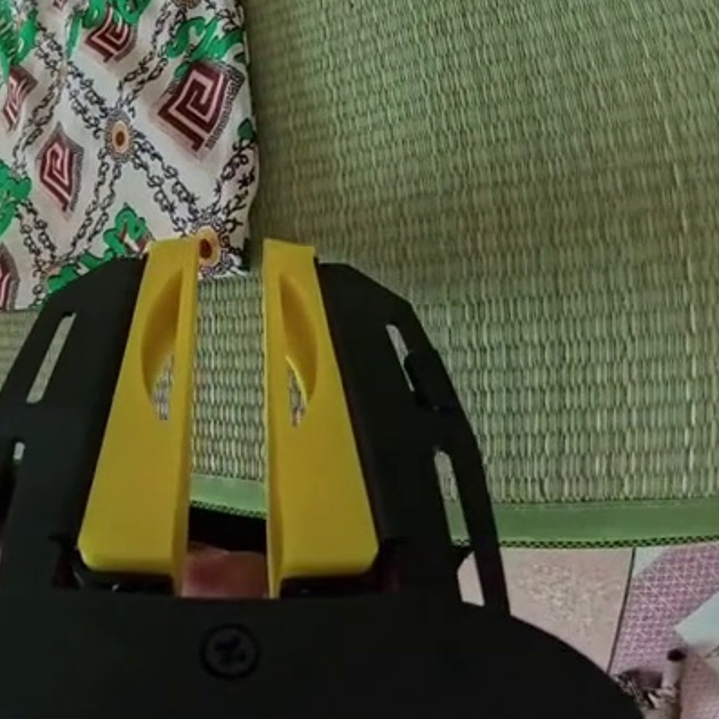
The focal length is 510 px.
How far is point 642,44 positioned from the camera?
168mm

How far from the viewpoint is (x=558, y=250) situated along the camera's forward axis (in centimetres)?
19.2

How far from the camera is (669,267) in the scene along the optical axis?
17.9 centimetres

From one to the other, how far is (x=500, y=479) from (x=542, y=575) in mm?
739

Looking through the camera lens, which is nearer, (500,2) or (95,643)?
(95,643)

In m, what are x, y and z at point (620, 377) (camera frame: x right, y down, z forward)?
(0.101, 0.010, 0.189)

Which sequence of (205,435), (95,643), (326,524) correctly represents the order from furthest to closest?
(205,435), (326,524), (95,643)

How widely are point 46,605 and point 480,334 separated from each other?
181mm

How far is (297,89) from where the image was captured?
219 millimetres

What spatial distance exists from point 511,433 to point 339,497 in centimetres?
14.4

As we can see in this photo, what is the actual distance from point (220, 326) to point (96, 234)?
0.10m

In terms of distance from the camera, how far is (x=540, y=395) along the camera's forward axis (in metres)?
0.20

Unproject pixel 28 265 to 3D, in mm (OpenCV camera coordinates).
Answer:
(-214, -56, 279)

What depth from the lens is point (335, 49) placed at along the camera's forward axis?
0.691 ft

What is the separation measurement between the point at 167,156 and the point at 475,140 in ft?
0.49

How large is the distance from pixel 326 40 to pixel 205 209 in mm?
101

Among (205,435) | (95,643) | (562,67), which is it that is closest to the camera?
(95,643)

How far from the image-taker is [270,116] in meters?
0.23

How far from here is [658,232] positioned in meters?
0.18

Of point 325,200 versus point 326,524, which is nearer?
point 326,524

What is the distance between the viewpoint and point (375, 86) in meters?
0.21

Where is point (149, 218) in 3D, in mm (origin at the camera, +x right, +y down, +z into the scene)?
(-108, -72, 240)

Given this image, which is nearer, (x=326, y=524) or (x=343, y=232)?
(x=326, y=524)
